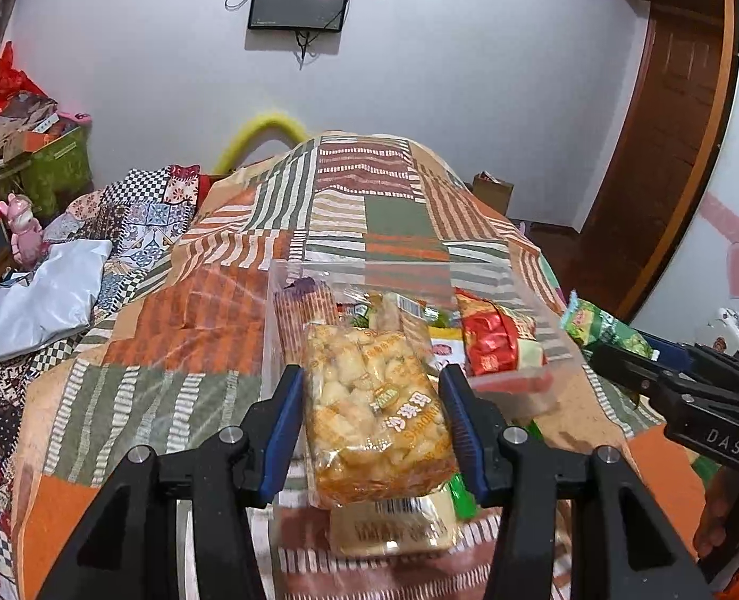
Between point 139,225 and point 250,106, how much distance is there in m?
0.840

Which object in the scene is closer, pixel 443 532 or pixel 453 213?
pixel 443 532

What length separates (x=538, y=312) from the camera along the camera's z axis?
0.971 feet

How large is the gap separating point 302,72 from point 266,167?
802 millimetres

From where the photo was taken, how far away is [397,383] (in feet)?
0.374

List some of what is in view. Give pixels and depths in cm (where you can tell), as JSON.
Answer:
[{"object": "wooden door", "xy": [661, 160]}, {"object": "yellow barcoded snack pack", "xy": [390, 525], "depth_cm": 15.2}, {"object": "green-edged pack", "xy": [463, 495]}, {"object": "patchwork bedspread", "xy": [161, 372], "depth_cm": 24.1}, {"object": "clear plastic bin", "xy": [358, 271]}]

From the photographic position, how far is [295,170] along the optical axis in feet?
1.869

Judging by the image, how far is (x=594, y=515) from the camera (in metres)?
0.049

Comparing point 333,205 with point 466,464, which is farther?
point 333,205

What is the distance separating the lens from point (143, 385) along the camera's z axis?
0.225m

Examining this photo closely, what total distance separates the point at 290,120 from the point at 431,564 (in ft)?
5.147

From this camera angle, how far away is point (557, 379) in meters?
0.233

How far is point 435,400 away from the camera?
11.0 cm

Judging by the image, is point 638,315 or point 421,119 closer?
point 638,315

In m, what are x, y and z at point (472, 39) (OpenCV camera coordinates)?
(0.498, -1.262, 1.153)

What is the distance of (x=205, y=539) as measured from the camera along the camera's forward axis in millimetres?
44

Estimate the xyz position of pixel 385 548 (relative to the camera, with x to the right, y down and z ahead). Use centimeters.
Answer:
(0.8, 13.6, 14.1)

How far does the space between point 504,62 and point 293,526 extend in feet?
6.204
